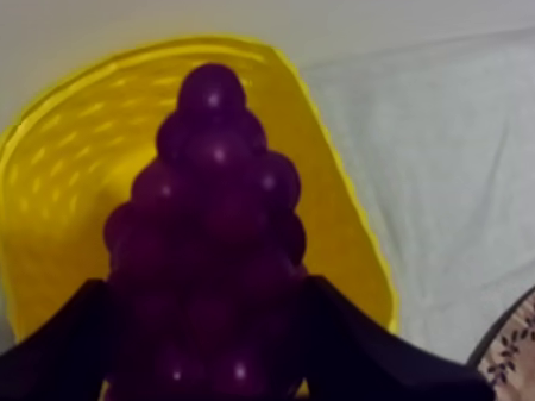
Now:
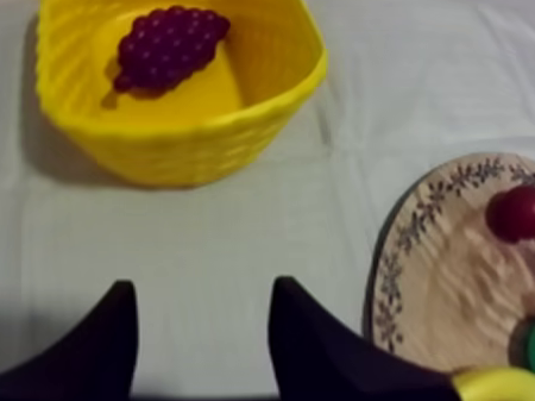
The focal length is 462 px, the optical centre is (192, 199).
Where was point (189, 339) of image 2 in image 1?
out of view
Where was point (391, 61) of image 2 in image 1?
[455, 163]
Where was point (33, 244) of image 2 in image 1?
out of view
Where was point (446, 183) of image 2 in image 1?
[521, 330]
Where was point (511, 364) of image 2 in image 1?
out of view
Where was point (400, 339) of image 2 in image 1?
out of view
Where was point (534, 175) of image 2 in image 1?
out of view
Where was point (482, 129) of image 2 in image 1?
out of view
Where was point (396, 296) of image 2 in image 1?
out of view
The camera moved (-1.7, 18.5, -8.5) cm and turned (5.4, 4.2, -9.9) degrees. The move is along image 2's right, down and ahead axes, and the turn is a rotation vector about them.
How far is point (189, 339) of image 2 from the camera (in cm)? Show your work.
In image 1: out of view, so can't triangulate
Depth ≈ 32.8 cm
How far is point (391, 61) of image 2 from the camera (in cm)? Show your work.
In image 1: (455, 163)
Lens distortion: too large to triangulate
Depth ≈ 44.0 cm
